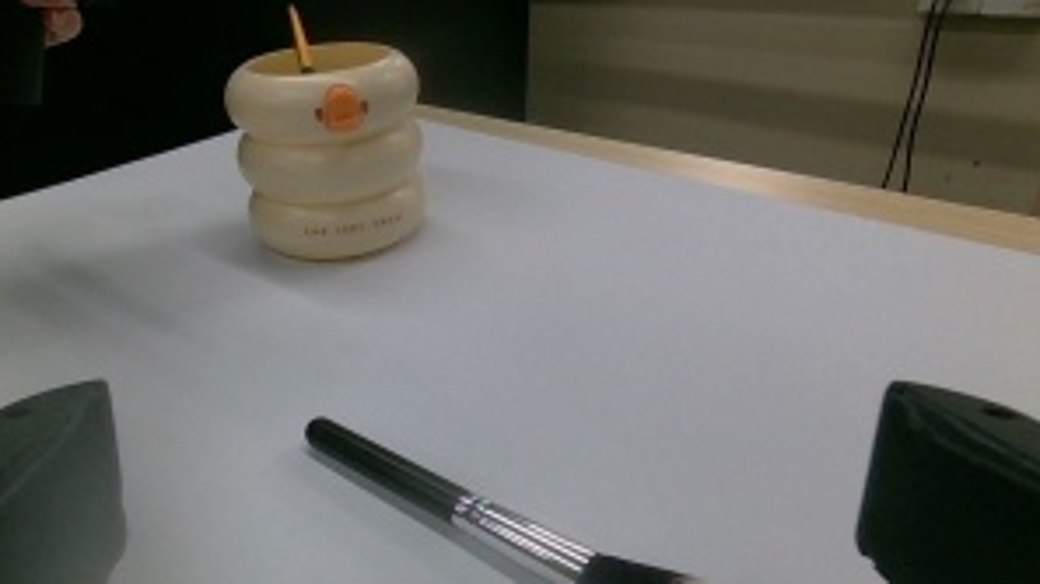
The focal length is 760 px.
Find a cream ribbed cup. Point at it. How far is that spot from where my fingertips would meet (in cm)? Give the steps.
Where the fingertips would meet: at (479, 412), depth ≈ 11.2 cm
Cream ribbed cup: at (330, 141), depth ≈ 37.7 cm
Forward = object depth − fingertip depth = 37.7 − 11.2 = 26.5 cm
Right of the fingertips ≈ -5.2 cm
Down from the fingertips ≈ -11.5 cm
Straight-line distance = √(forward² + right² + down²) = √(26.5² + (-5.2)² + (-11.5)²) = 29.4 cm
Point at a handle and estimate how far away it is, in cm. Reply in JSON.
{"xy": [421, 487], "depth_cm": 24.3}
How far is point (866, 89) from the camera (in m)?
1.297
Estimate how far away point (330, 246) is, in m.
0.404
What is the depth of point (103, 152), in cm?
92.5
